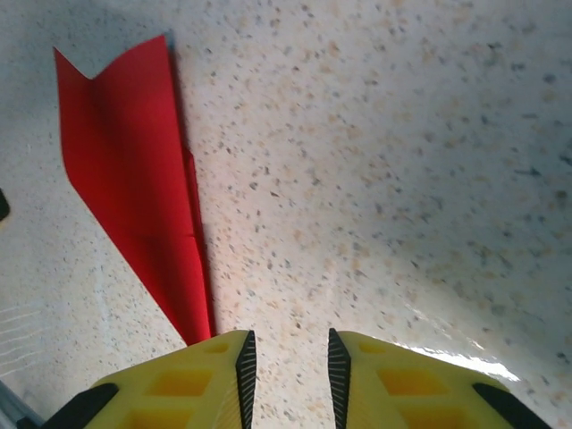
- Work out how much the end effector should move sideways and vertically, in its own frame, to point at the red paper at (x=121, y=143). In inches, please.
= left 3.7; up 0.9
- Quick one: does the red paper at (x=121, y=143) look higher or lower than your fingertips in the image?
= higher
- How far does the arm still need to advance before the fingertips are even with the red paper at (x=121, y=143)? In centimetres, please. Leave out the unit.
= 12.4
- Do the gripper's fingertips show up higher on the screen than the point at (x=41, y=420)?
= yes
